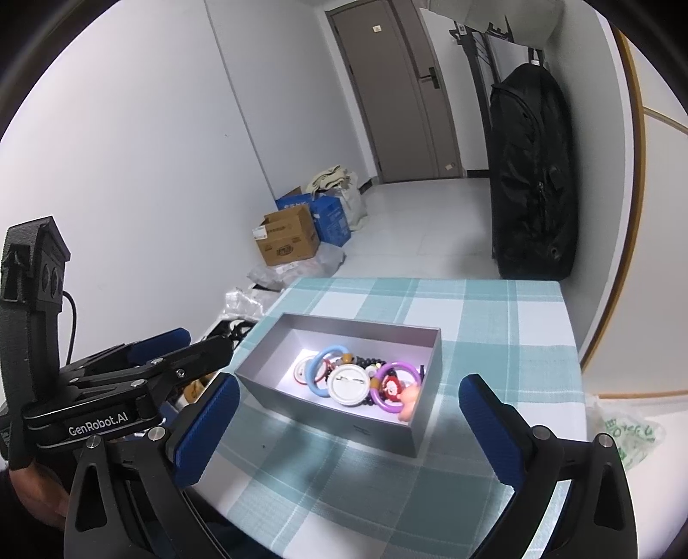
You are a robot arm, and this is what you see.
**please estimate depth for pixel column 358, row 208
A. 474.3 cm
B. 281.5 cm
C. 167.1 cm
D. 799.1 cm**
C.

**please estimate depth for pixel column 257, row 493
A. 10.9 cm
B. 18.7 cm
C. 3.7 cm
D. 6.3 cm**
B.

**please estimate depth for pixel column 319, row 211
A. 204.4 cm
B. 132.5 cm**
B.

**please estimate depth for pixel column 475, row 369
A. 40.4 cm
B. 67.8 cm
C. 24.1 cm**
C.

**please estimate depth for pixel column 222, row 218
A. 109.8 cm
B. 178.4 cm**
A.

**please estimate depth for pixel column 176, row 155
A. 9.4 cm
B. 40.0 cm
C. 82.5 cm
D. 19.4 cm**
C.

